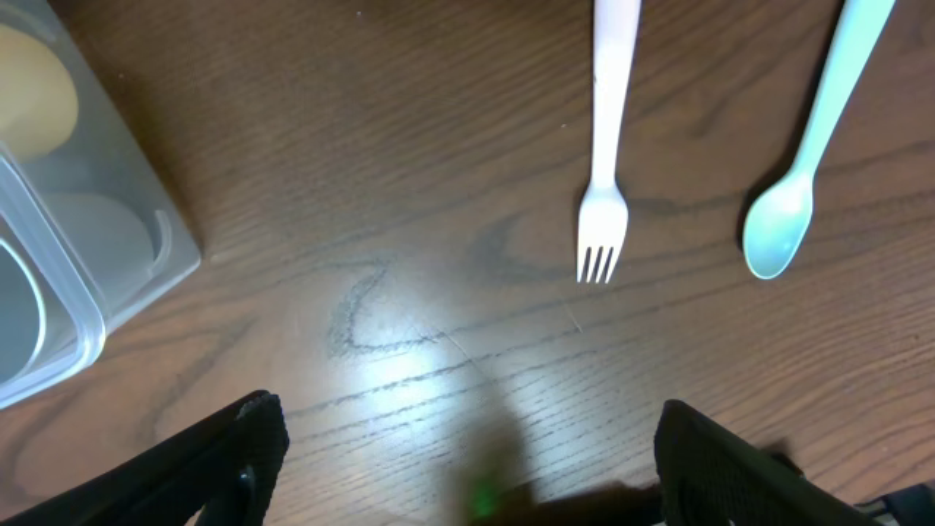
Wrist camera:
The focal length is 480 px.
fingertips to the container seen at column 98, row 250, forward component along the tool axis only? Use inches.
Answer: 3.8 inches
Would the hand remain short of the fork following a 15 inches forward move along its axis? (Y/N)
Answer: N
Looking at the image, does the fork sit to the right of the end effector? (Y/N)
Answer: Y
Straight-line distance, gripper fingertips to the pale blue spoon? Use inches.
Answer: 9.1 inches
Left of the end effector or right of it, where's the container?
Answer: left
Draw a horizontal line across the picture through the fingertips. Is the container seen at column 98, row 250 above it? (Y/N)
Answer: Y
